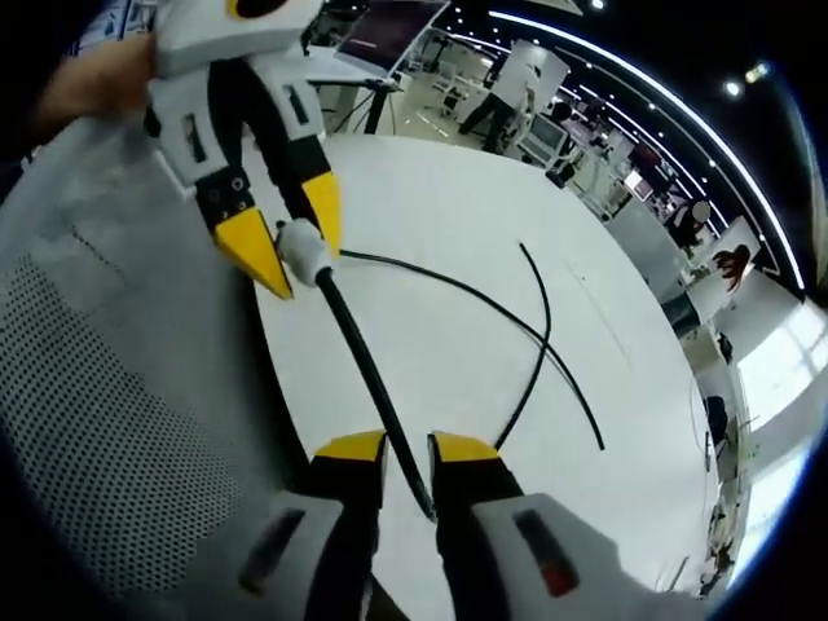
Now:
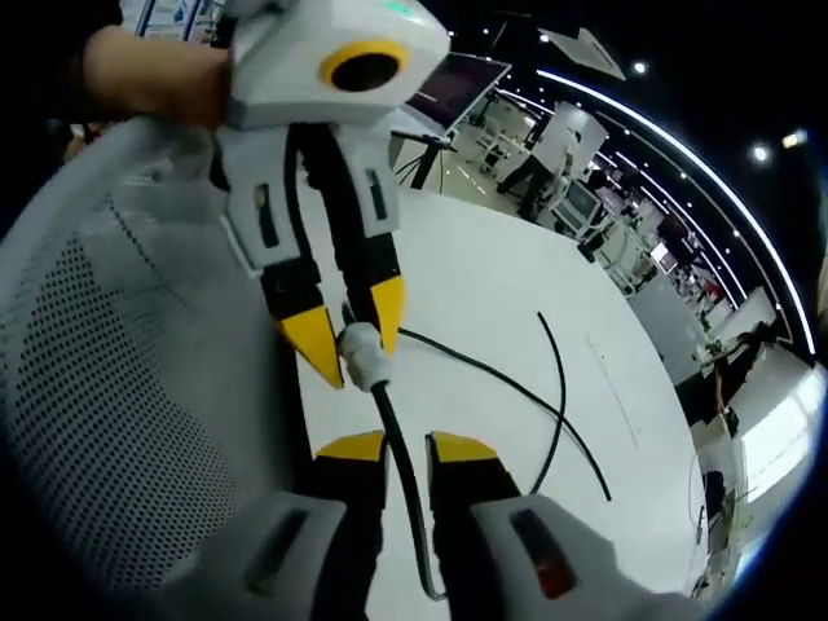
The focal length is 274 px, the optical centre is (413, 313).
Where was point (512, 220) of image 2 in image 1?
[475, 153]
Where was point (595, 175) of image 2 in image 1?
[559, 107]
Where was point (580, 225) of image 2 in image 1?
[548, 157]
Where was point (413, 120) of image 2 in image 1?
[355, 69]
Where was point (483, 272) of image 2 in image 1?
[446, 204]
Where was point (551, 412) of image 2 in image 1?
[534, 336]
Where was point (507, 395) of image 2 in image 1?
[486, 322]
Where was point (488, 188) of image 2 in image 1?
[450, 130]
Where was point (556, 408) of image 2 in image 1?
[540, 333]
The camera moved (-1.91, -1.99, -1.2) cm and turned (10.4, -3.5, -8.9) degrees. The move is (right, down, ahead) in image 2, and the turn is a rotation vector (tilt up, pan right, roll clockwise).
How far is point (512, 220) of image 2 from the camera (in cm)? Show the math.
Same point in image 1: (475, 153)
Lens distortion: too large to triangulate
Depth by eye ~ 76.4 cm
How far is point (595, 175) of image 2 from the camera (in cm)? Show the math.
Same point in image 1: (559, 107)
Lens distortion: too large to triangulate
Depth by eye ~ 213.9 cm
